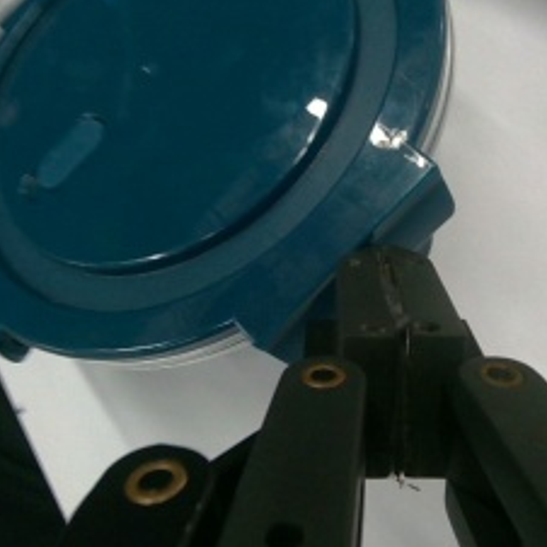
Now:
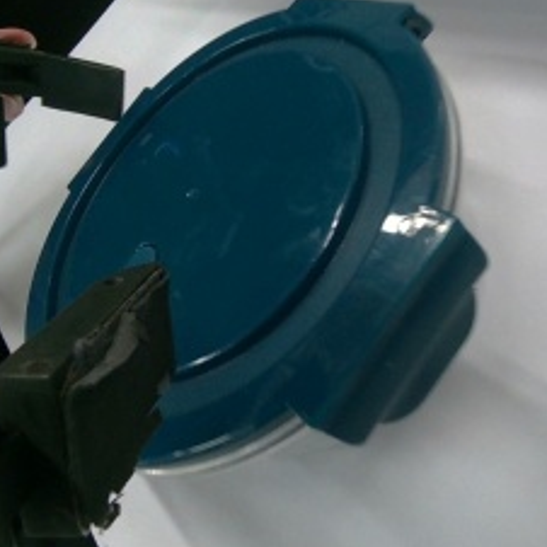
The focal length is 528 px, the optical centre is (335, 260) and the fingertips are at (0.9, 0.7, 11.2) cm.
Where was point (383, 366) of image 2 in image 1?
[337, 299]
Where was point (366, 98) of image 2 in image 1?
[365, 7]
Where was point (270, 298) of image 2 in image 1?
[230, 208]
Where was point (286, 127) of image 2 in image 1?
[271, 19]
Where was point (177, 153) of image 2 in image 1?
[135, 17]
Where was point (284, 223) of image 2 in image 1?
[254, 126]
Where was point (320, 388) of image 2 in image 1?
[271, 311]
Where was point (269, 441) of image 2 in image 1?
[212, 350]
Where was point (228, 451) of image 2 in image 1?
[169, 353]
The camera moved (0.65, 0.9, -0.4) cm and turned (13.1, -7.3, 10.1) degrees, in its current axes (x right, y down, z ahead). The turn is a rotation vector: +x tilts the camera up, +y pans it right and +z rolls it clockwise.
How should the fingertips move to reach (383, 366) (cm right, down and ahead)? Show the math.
In image 1: (337, 299)
Lens distortion: small
With the camera's turn undone = (337, 299) rotated by (-13.1, 7.3, -10.1) degrees = (425, 418)
Parallax in y = 418 - 366 = 52 px
Pixels from centre = 418 - 260 = 158 px
Depth = (focal length * move down - pixels from centre * move ahead) / parallax = (528 * 0.9 - 158 * (-0.4)) / 52 = (475.2 - (-63.2)) / 52 = 538.4 / 52 = 10.4 cm
Right of the camera = (x - centre x) * depth / focal length = (383 - 335) * 10.4 / 528 = 0.9 cm
Down from the camera = (y - centre y) * depth / focal length = (366 - 260) * 10.4 / 528 = 2.1 cm
From the fingertips = (right, down, depth) - fingertips = (0.9, 2.1, 10.4) - (0.9, 0.7, 11.2) = (0.0, 1.4, -0.8) cm
Would the fingertips close on that exact spot? maybe
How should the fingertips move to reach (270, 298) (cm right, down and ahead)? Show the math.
In image 1: (230, 208)
Lens distortion: small
With the camera's turn undone = (230, 208) rotated by (-13.1, 7.3, -10.1) degrees = (301, 342)
Parallax in y = 342 - 298 = 44 px
Pixels from centre = 342 - 260 = 82 px
Depth = (focal length * move down - pixels from centre * move ahead) / parallax = (528 * 0.9 - 82 * (-0.4)) / 44 = (475.2 - (-32.8)) / 44 = 508 / 44 = 11.5 cm
Right of the camera = (x - centre x) * depth / focal length = (270 - 335) * 11.5 / 528 = -1.4 cm
Down from the camera = (y - centre y) * depth / focal length = (298 - 260) * 11.5 / 528 = 0.8 cm
From the fingertips = (right, down, depth) - fingertips = (-1.4, 0.8, 11.5) - (0.9, 0.7, 11.2) = (-2.3, 0.1, 0.3) cm
Would the fingertips close on that exact spot? maybe
